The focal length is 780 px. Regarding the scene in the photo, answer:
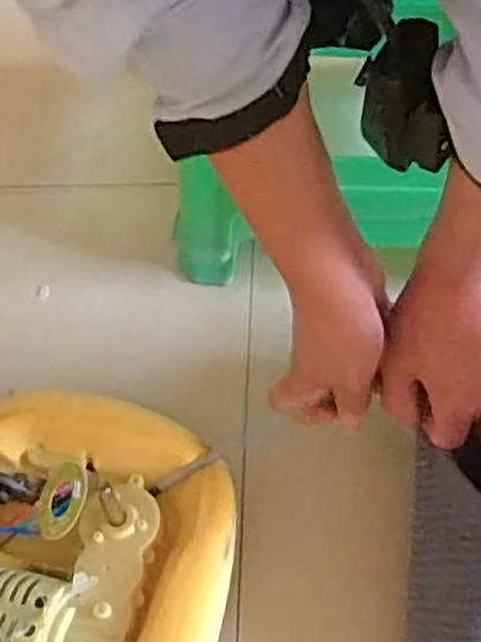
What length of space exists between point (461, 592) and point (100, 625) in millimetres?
209

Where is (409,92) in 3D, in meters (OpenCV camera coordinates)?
(0.069, -0.094, 0.325)

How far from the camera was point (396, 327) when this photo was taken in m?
0.432

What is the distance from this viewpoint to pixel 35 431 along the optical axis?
1.706ft

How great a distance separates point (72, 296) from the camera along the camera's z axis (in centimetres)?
65.6

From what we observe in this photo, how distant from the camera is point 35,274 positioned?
665 mm

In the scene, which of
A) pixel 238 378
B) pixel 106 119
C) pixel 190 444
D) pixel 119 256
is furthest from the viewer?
pixel 106 119

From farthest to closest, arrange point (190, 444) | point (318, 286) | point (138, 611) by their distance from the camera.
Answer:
point (190, 444) > point (138, 611) > point (318, 286)

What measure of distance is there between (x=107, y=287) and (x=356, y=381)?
0.294 m

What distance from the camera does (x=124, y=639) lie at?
44.5 cm

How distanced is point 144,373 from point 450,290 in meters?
0.286

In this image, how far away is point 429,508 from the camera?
0.471m

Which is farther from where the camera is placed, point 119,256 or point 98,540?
point 119,256

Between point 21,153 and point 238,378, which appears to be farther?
point 21,153

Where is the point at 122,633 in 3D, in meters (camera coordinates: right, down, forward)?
(-0.068, 0.181, 0.447)

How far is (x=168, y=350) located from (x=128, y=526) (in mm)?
179

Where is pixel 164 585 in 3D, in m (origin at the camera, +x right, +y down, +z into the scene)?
(-0.044, 0.155, 0.452)

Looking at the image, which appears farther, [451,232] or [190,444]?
[190,444]

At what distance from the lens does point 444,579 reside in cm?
45.4

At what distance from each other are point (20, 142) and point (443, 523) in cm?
59.2

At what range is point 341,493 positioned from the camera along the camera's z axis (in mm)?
571

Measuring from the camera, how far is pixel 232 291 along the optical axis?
64.2cm

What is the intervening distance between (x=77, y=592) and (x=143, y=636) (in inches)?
2.03
